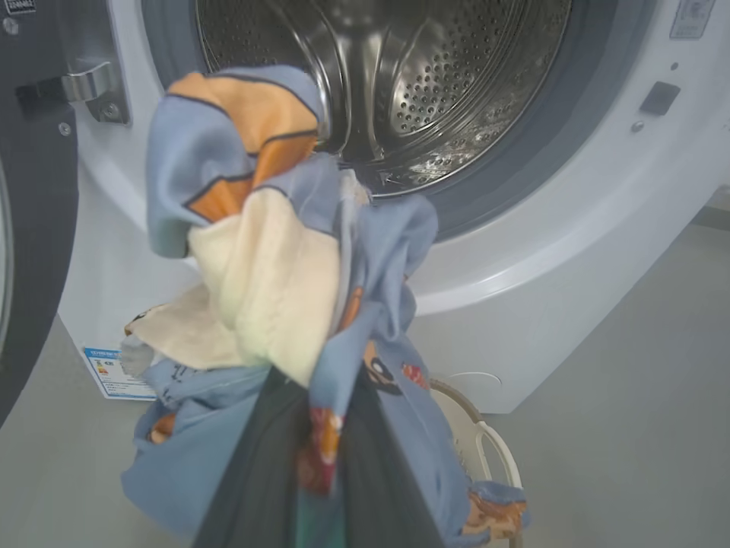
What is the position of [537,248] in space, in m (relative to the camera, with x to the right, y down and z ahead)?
(0.160, -0.023, 0.365)

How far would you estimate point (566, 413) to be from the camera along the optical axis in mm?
616

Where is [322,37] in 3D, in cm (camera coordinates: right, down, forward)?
(-5.4, -30.7, 47.7)

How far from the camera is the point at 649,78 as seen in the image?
0.273 m

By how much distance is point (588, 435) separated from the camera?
59.6 cm

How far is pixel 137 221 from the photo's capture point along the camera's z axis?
0.925ft

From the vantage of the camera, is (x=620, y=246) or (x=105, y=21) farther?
(x=620, y=246)

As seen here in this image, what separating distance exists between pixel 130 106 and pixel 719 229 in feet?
5.664

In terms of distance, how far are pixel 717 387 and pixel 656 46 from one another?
0.756 metres

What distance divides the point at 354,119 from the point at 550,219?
32.7 centimetres

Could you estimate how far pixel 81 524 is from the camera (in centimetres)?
36.2

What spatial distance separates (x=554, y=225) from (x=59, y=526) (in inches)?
22.66

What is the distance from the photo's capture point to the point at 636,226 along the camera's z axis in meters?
0.345

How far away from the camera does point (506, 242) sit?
36.3 centimetres

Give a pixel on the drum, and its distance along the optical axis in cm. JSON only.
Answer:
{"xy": [419, 84], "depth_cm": 53.7}

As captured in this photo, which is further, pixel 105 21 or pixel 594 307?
pixel 594 307

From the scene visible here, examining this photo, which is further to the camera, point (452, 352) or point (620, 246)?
point (452, 352)

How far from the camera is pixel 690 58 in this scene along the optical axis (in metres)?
0.265
